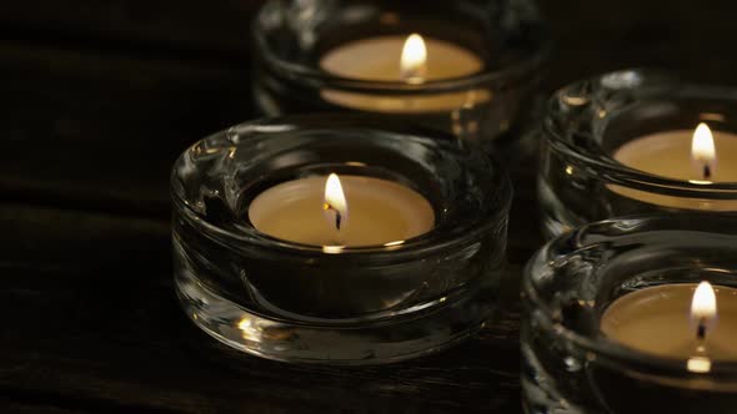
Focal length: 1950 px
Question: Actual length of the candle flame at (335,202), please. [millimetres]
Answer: Approximately 12 mm.

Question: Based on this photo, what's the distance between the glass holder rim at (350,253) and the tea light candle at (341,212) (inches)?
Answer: Around 1.3 in.

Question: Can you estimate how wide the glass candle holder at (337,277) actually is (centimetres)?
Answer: About 6.6 cm.

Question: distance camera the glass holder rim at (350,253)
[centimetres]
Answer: Maybe 37.8 cm.

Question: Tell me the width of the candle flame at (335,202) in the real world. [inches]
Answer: 0.2 in or so.

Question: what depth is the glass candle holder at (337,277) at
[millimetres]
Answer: It's 381 mm away.

